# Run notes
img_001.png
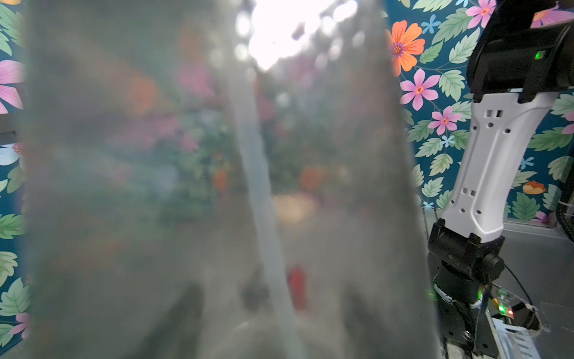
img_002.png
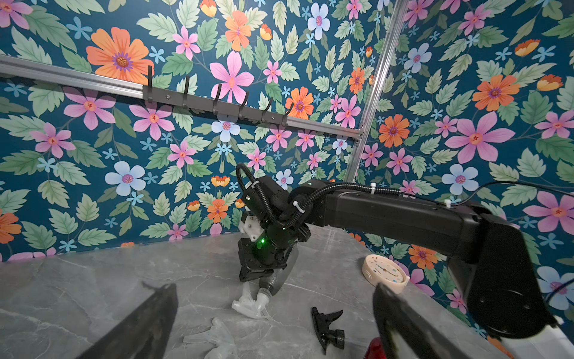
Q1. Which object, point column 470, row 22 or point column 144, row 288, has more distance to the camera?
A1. Point column 470, row 22

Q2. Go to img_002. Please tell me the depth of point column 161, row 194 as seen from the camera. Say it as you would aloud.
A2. Twenty-three inches

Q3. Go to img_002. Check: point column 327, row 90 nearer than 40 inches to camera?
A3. Yes

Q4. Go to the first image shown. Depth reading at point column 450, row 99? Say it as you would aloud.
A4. Twenty inches

